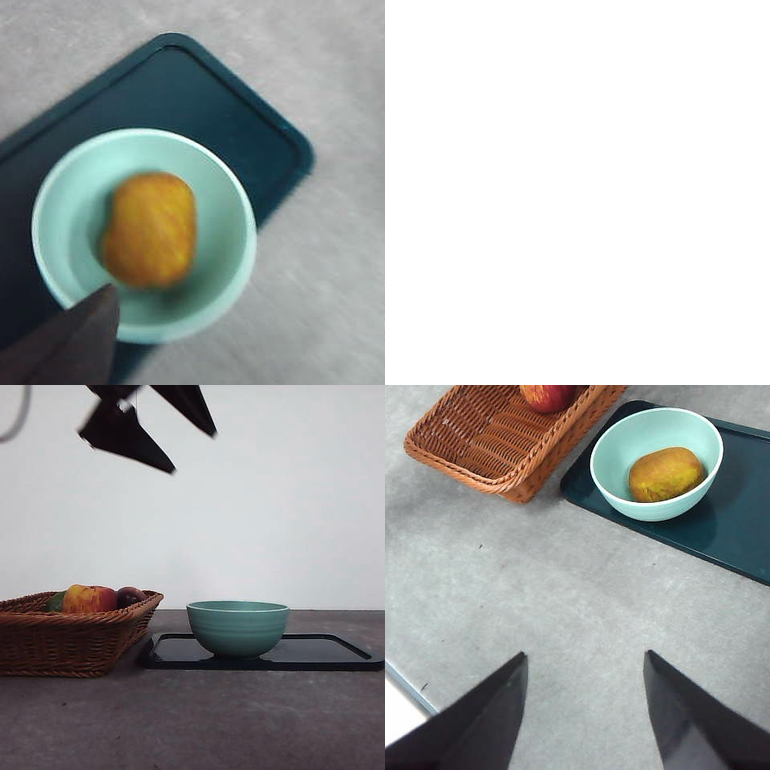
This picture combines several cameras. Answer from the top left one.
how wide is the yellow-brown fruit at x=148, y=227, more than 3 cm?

Yes

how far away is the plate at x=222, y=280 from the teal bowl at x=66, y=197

As the crow flies, the teal bowl at x=66, y=197 to the plate at x=222, y=280 is 10.4 cm.

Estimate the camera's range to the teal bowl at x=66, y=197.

The teal bowl at x=66, y=197 sits 30.5 cm from the camera.

